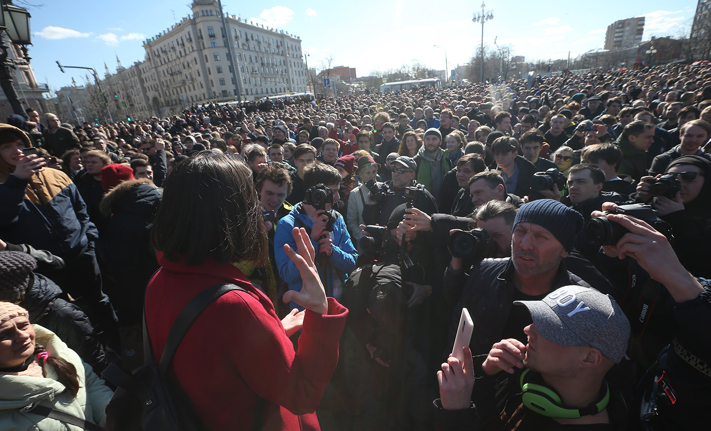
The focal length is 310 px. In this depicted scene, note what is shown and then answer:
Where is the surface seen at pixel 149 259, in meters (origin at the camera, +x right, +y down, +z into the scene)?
(-2.11, 0.46, 3.21)

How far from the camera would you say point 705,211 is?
257 cm

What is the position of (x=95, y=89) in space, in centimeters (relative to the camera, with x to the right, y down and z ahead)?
(-4463, -2168, 5384)

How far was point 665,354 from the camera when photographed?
5.23ft

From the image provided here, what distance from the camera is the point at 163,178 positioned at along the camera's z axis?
21.2 ft

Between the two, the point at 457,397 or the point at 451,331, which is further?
the point at 451,331

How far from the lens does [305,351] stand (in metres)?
1.20

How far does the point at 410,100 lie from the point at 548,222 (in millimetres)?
20694

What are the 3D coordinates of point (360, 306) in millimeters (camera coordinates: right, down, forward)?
(42, 714, 2467)

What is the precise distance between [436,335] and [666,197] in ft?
6.69

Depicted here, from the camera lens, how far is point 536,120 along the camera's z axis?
25.9 ft

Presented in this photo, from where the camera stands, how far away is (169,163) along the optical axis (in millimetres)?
6859

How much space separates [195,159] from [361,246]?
1475 millimetres

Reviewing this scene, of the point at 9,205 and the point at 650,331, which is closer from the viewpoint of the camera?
the point at 650,331

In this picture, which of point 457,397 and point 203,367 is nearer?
point 203,367

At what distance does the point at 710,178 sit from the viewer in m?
2.57

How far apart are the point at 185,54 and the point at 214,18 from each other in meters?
11.4

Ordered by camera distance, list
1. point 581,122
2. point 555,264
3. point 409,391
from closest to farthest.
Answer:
1. point 555,264
2. point 409,391
3. point 581,122

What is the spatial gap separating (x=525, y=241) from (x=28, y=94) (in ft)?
121

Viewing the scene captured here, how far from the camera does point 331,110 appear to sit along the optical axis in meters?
20.1

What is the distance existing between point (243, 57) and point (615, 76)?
230ft

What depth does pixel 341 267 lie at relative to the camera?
2736 mm

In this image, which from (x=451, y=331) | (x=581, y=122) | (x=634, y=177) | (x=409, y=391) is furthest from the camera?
(x=581, y=122)
